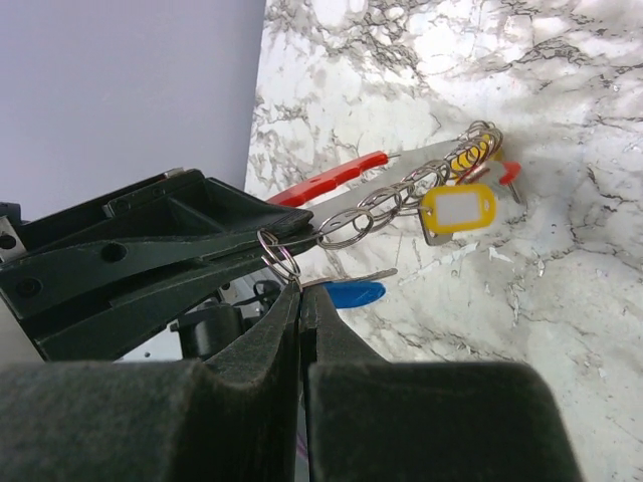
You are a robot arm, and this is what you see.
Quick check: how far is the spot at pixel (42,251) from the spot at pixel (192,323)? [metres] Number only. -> 0.307
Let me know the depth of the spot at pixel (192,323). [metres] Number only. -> 0.452
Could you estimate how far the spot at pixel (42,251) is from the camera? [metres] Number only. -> 0.160
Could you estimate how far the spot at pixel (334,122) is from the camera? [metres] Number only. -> 0.439
